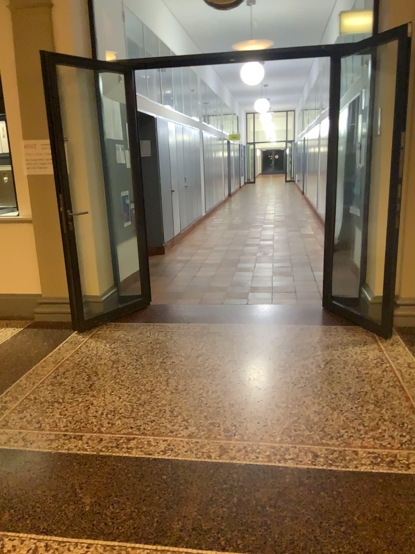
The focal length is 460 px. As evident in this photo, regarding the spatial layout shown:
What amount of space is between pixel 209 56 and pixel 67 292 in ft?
8.39

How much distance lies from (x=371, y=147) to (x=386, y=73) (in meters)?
0.68

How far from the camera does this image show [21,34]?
12.9 feet

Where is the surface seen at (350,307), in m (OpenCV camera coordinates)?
(1.31, 0.33, 4.18)

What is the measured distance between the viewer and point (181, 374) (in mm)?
3188

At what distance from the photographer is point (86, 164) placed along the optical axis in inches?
164

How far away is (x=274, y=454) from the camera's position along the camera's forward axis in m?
2.28

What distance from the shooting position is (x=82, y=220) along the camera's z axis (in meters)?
4.22

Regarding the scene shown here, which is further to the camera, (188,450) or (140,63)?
(140,63)

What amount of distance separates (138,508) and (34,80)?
12.0ft

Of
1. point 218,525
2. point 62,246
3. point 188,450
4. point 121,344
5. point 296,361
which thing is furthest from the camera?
point 62,246

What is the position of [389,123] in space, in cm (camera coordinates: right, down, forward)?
(140, -113, 353)

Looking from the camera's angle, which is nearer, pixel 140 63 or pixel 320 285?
pixel 140 63

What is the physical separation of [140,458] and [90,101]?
322 cm

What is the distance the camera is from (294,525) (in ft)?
6.01

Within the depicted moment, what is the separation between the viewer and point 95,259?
4449 millimetres

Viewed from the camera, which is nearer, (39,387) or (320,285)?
(39,387)

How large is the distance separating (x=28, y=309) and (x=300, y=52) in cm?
346

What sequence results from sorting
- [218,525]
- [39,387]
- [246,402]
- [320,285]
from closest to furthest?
[218,525]
[246,402]
[39,387]
[320,285]

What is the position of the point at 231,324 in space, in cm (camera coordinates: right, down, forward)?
(22, 48, 407)

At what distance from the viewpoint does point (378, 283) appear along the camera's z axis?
4023 mm

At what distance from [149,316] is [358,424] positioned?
7.70 ft

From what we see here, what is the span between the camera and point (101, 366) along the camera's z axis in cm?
337
